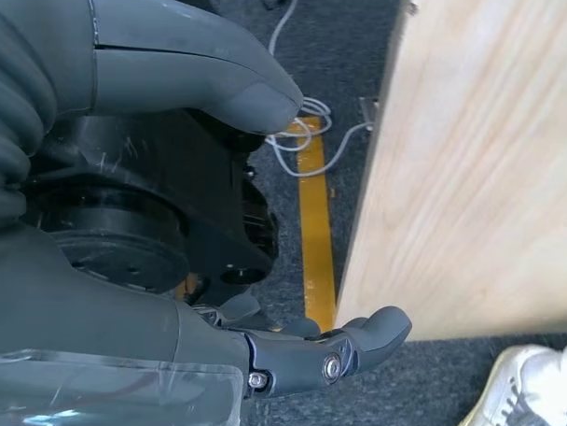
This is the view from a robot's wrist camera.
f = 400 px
**If you measured from the camera, would the point at x=283, y=263 or the point at x=476, y=129 be closer?**
That's the point at x=476, y=129.

**From the camera, how far is the point at x=499, y=300 in millimeters?**
Somewhere near 519 mm.

**In terms of distance to the camera, which is greater: the point at x=538, y=261 or the point at x=364, y=10?**
Farther: the point at x=364, y=10

**Looking at this photo, what's the depth of the point at x=275, y=150 in millimeters?**
It's roughly 925 mm from the lens.

**distance from camera to the point at x=518, y=244 in millimeters?**
Around 363 mm.

**how far away is the point at x=499, y=300 from the point at x=364, y=10
Report lengths in millimeters.**
Looks like 895 mm.

